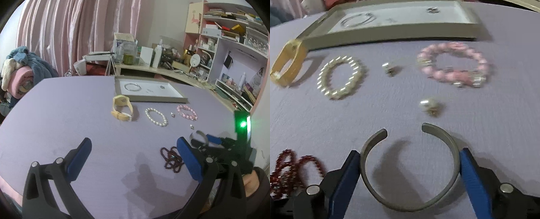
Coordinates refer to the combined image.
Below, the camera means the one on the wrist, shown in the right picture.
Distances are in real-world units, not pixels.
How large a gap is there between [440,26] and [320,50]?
19.4 centimetres

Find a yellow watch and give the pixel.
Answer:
[286, 65]

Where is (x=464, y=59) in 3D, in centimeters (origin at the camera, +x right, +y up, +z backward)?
(7.3, 6.1, -21.3)

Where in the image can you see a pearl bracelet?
(340,77)

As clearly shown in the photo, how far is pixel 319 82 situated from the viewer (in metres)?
0.202

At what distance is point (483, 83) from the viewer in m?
0.184

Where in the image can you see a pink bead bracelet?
[452,74]

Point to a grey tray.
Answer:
(387,39)

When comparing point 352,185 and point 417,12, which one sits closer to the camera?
point 352,185

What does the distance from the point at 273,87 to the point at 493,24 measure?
39.2 centimetres

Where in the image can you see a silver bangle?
(358, 20)

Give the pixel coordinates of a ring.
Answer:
(432,9)

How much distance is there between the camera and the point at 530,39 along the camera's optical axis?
0.252 meters

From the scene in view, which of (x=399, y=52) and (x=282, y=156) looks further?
(x=399, y=52)

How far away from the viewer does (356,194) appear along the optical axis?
119 millimetres

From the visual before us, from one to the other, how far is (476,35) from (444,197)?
0.250 meters

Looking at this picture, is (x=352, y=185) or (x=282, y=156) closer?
(x=352, y=185)

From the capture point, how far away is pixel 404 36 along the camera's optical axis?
9.96 inches

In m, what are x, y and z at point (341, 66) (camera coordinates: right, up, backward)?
(-0.084, 0.056, -0.229)

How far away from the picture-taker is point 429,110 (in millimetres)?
162

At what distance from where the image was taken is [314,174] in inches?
5.11

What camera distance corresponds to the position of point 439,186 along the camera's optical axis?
0.388 ft

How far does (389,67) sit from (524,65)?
17.4 cm
